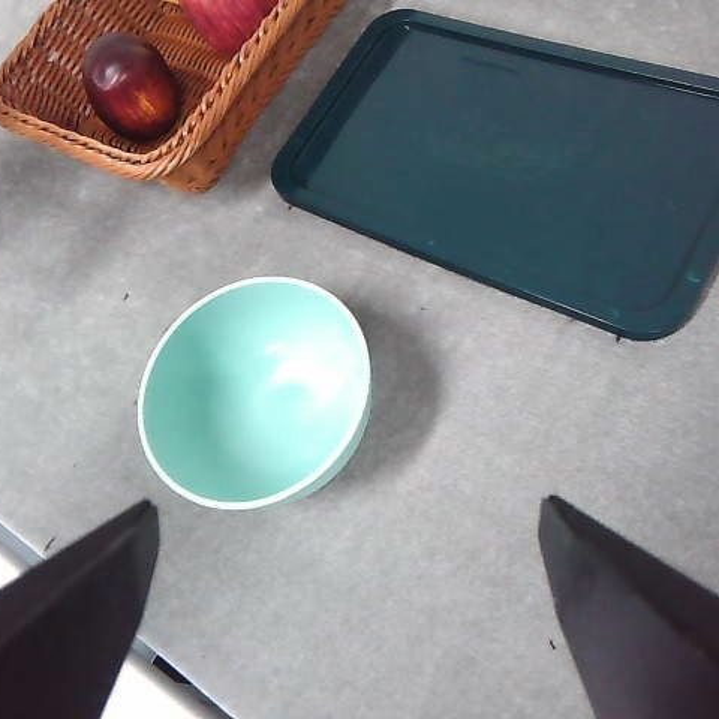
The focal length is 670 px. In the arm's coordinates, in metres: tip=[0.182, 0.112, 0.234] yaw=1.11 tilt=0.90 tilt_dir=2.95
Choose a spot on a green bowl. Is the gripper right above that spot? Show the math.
Green bowl: pixel (255, 393)
Where the gripper would land: (495, 637)
Offset right in the picture: about -0.121 m
Offset up in the picture: about 0.129 m
Picture right, in the arm's axes = (cos(yaw), sin(yaw)) = (cos(1.11), sin(1.11)) = (0.445, 0.896)
Picture up, in the arm's axes = (-sin(yaw), cos(yaw)) = (-0.896, 0.445)
Move = offset right * picture right + offset up * picture up = -0.121 * (0.445, 0.896) + 0.129 * (-0.896, 0.445) = (-0.169, -0.051) m
Goal = tip + move = (0.182, 0.112) + (-0.169, -0.051) = (0.013, 0.061) m
Length of the move = sqrt((-0.169)^2 + (-0.051)^2) = 0.177 m
Lined up (within 0.02 m)? 0.177 >= 0.02, so no
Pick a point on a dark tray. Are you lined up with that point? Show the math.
Dark tray: pixel (532, 158)
Where the gripper would land: (495, 637)
Offset right in the picture: about 0.047 m
Offset up in the picture: about 0.258 m
Picture right, in the arm's axes = (cos(yaw), sin(yaw)) = (cos(1.11), sin(1.11)) = (0.445, 0.896)
Picture up, in the arm's axes = (-sin(yaw), cos(yaw)) = (-0.896, 0.445)
Move = offset right * picture right + offset up * picture up = 0.047 * (0.445, 0.896) + 0.258 * (-0.896, 0.445) = (-0.210, 0.157) m
Goal = tip + move = (0.182, 0.112) + (-0.210, 0.157) = (-0.028, 0.269) m
Length of the move = sqrt((-0.210)^2 + 0.157^2) = 0.262 m
Lined up (within 0.02 m)? 0.262 >= 0.02, so no
